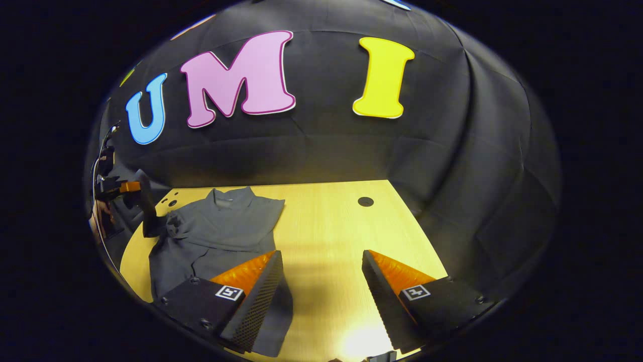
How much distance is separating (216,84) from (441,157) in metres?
0.800

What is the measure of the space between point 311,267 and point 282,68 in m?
0.535

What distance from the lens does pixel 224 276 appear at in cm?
8.3

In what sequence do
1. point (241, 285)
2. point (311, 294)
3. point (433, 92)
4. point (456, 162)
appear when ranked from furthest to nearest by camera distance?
1. point (456, 162)
2. point (433, 92)
3. point (311, 294)
4. point (241, 285)

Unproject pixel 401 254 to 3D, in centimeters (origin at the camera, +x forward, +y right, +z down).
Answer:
(31.9, 18.7, 18.6)

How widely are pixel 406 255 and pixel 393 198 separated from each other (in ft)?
0.820

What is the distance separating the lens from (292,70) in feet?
0.969

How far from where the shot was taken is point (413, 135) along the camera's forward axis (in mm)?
459

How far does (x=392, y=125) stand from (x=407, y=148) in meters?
0.124

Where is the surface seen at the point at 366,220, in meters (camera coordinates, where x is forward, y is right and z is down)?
(0.436, 0.124, 0.114)

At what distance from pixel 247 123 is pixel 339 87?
276 millimetres

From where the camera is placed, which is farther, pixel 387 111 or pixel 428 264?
pixel 387 111

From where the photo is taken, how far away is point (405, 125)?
1.422 ft

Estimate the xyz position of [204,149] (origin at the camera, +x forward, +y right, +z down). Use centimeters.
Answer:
(44.1, -41.6, -14.1)

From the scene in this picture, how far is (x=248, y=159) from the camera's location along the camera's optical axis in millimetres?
505

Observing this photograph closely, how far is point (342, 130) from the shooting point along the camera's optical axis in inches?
17.59

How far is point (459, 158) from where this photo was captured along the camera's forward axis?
43.8 cm

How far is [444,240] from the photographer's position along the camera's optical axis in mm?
490

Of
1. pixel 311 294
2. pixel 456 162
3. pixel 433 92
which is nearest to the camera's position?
pixel 311 294

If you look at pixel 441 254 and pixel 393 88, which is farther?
pixel 441 254

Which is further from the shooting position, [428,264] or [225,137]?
[225,137]

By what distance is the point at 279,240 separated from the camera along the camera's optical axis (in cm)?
38.5

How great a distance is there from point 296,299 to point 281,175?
0.464 meters
